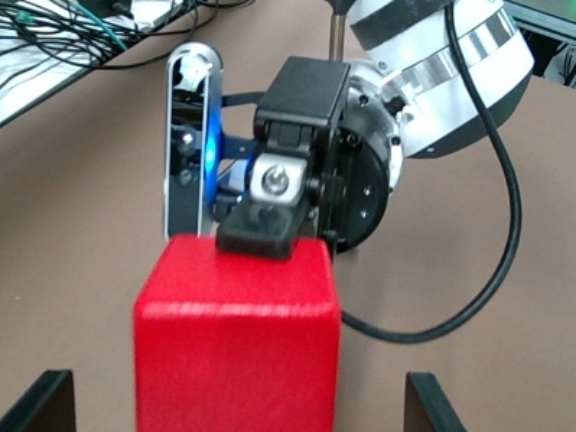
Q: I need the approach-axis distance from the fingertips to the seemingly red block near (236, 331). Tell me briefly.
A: 0.015 m.
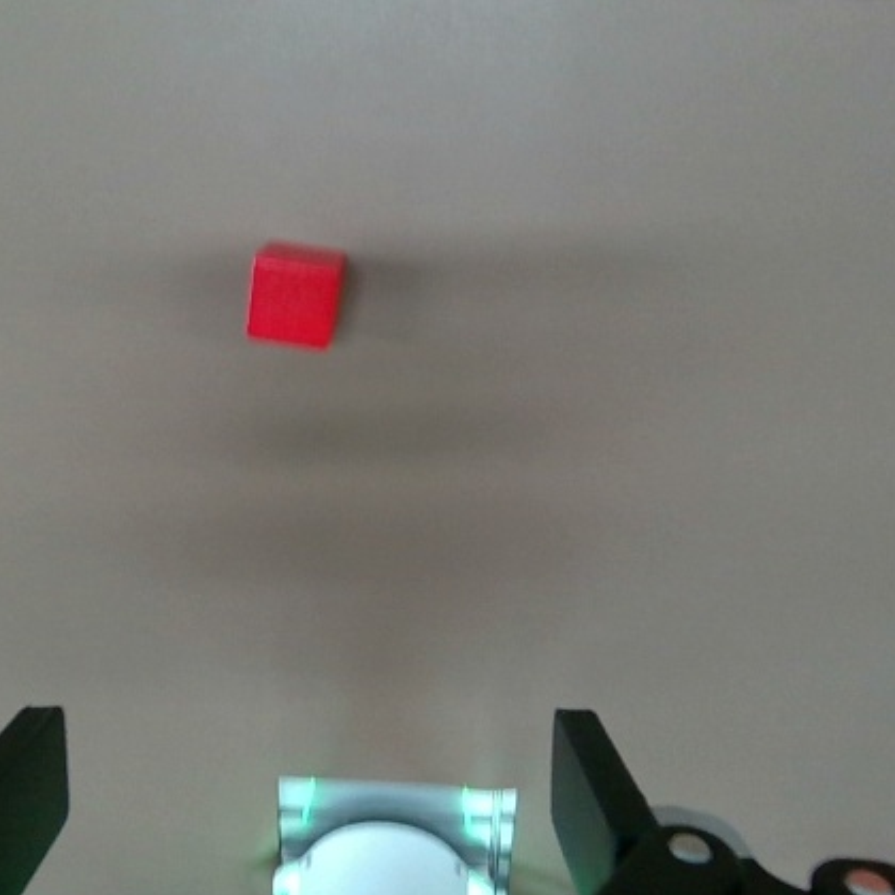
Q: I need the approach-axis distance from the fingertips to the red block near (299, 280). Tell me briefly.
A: 0.303 m.
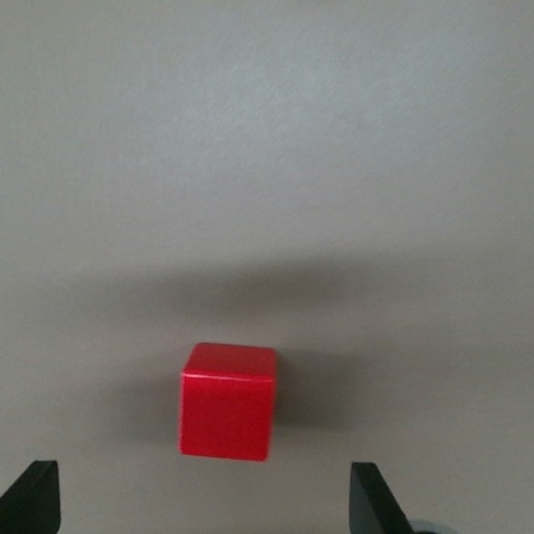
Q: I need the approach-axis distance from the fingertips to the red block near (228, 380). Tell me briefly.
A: 0.087 m.
